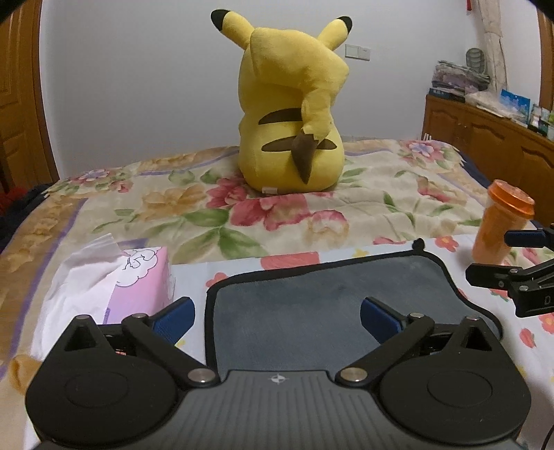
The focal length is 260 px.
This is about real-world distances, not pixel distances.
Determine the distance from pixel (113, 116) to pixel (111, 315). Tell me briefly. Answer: About 149.9 centimeters apart.
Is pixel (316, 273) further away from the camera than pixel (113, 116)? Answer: Nope.
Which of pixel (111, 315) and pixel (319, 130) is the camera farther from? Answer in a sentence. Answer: I think pixel (319, 130).
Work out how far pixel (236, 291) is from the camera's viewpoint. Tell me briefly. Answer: Approximately 27.6 centimeters.
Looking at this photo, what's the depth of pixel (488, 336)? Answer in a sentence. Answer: Pixel (488, 336) sits about 6.6 centimeters away.
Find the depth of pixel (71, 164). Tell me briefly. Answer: 122.1 centimeters.
